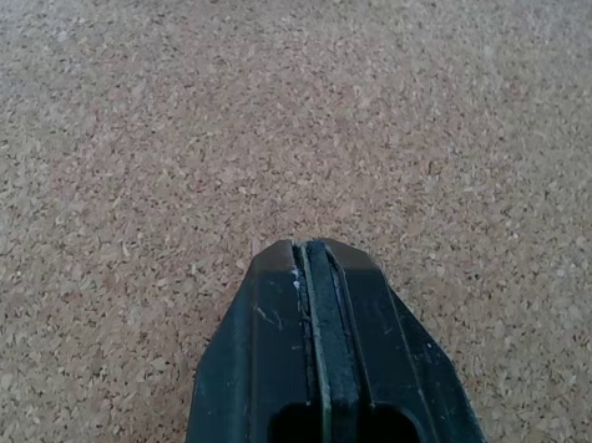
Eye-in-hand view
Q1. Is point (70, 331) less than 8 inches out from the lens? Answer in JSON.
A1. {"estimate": true}

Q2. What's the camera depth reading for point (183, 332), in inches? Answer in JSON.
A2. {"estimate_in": 3.9}

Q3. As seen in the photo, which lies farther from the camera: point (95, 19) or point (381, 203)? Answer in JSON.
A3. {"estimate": "point (95, 19)"}

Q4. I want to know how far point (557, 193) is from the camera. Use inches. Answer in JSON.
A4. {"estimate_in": 4.8}

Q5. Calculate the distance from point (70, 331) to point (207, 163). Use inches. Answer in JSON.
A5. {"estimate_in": 2.0}

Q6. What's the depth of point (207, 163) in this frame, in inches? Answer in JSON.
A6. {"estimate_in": 4.8}

